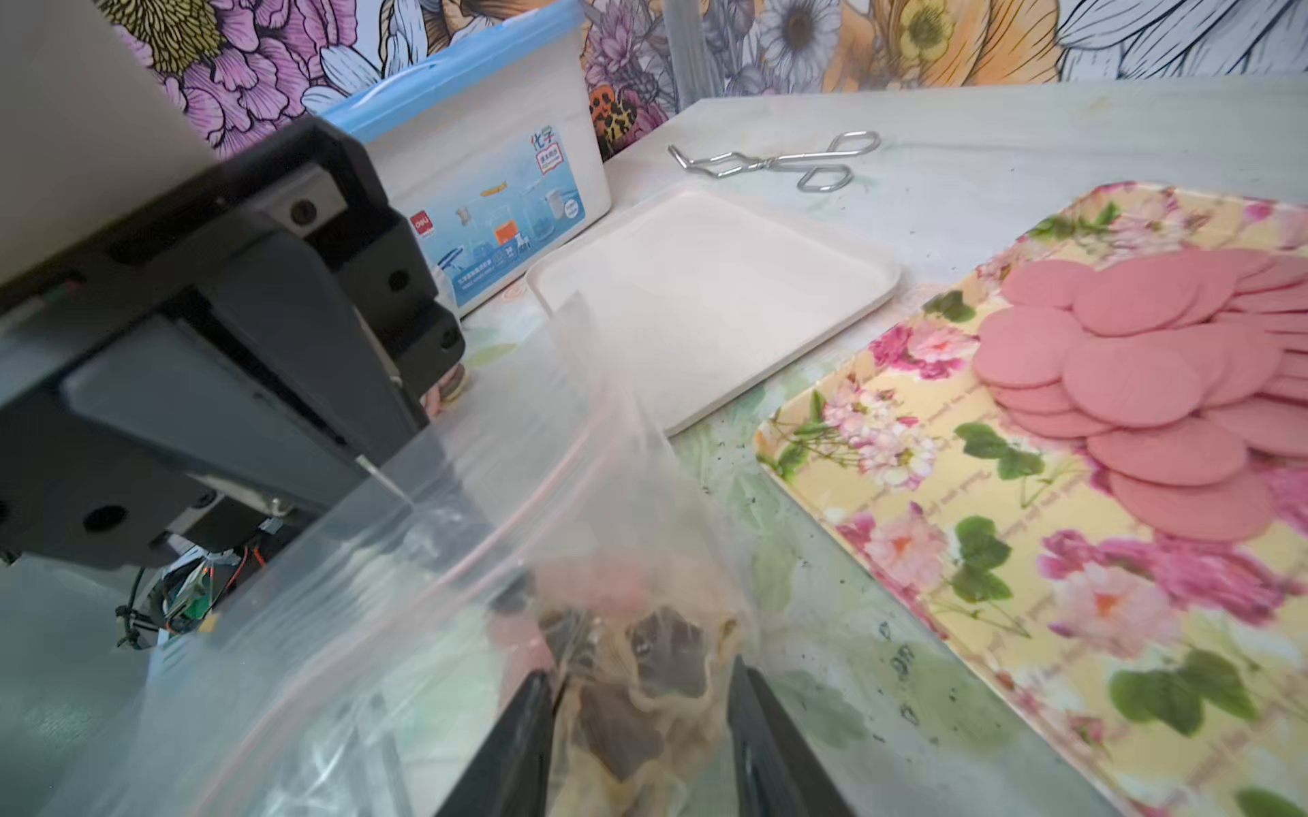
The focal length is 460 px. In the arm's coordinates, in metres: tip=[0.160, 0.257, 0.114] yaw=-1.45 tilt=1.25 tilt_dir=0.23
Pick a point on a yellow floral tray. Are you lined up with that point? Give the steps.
Yellow floral tray: at (1138, 639)
Going straight down, the gripper lands at: (735, 783)
Error right in the picture: about 0.144 m
Error up in the picture: about 0.033 m
Picture right, in the arm's axes = (cos(yaw), sin(yaw)) = (cos(-1.45), sin(-1.45)) = (0.121, -0.993)
Picture up, in the arm's axes = (-sin(yaw), cos(yaw)) = (0.993, 0.121)
Move = error right * picture right + error up * picture up = 0.144 * (0.121, -0.993) + 0.033 * (0.993, 0.121) = (0.050, -0.139) m
Target = tip + move = (0.160, 0.257) + (0.050, -0.139) = (0.210, 0.118) m
Length of the move = sqrt(0.050^2 + (-0.139)^2) = 0.148 m
Lined up (within 0.02 m)? 0.148 >= 0.02, so no
